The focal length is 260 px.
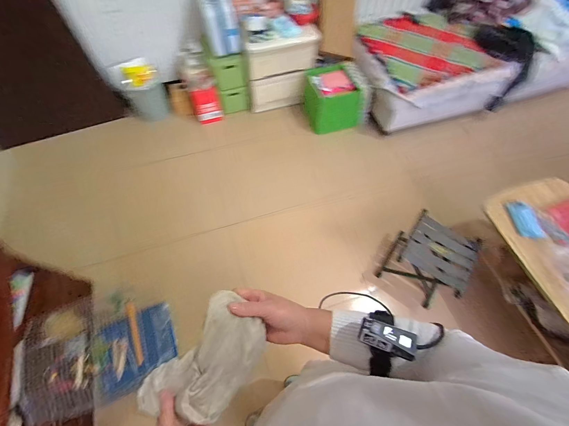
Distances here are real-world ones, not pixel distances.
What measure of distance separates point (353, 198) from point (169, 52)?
1474 mm

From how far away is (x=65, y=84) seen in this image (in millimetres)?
1645

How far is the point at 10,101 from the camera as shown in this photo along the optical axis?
1573mm

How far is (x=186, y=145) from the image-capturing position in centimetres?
198.7

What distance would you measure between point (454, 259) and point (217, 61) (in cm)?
166.5

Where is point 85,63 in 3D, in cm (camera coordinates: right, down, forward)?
(-121.1, -90.7, 160.4)

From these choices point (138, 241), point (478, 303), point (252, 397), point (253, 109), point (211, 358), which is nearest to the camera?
point (211, 358)

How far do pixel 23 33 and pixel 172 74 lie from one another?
0.745 meters

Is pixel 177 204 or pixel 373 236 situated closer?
pixel 373 236

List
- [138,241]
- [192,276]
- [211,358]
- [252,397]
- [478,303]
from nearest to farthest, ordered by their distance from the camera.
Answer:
[211,358], [252,397], [478,303], [192,276], [138,241]

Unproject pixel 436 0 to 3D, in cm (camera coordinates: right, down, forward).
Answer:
(105.8, -148.3, 183.7)

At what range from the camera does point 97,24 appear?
1.457m

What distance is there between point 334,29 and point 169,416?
6.453ft

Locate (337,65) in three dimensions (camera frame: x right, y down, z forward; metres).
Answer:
(0.341, -0.950, 1.703)

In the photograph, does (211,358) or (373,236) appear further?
(373,236)

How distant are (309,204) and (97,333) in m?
1.104

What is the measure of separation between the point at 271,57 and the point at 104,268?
1561 millimetres

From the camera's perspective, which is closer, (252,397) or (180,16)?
(252,397)

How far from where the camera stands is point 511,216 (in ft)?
3.328

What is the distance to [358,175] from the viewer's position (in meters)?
2.038

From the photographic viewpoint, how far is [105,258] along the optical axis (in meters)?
1.491

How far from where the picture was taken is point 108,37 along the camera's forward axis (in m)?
1.517

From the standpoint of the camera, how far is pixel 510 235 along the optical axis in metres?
1.005
